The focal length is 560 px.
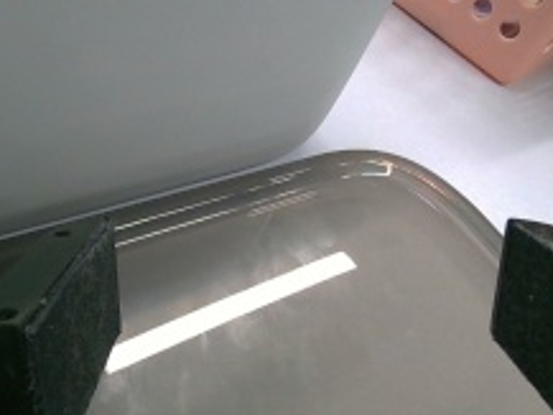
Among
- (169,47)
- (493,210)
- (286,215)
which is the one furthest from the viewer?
(493,210)

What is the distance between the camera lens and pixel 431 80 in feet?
0.793

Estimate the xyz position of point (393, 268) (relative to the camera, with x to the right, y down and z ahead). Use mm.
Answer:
(33, 18, 159)

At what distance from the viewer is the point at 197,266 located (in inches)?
5.46

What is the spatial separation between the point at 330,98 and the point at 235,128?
0.034 m

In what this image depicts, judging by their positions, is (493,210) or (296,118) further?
(493,210)

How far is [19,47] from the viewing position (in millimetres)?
88

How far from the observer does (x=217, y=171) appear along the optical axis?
15.8 centimetres

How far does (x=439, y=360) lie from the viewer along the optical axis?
0.143 meters

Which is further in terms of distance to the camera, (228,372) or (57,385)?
(228,372)

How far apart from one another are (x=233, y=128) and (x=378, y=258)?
0.055 m

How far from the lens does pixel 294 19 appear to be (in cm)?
12.3

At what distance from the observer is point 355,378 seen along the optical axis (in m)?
0.132

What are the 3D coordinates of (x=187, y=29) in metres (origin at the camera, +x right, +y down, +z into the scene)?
(-0.017, -0.034, 0.107)

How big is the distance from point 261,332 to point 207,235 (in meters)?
0.030

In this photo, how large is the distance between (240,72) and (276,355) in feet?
0.217

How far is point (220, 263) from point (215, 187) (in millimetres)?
25

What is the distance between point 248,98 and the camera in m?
0.137

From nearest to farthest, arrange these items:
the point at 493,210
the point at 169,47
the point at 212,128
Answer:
the point at 169,47, the point at 212,128, the point at 493,210

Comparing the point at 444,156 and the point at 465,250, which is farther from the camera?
the point at 444,156

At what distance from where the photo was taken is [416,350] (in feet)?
0.468

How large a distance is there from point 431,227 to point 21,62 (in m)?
0.127

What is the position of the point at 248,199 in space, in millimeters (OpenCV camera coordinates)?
(-8, -2, 157)
